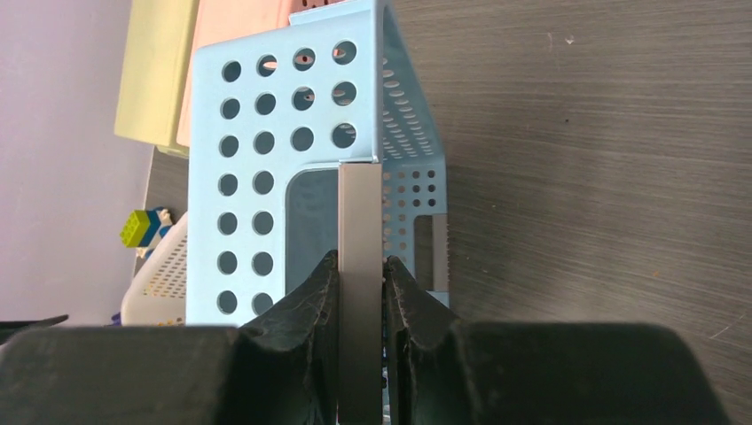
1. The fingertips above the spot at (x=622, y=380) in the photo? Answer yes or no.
Yes.
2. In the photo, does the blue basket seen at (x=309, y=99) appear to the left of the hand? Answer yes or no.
Yes.
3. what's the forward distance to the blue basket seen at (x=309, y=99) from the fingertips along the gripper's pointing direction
Approx. 45 millimetres.
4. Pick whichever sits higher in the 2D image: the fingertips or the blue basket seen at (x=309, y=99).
The blue basket seen at (x=309, y=99).
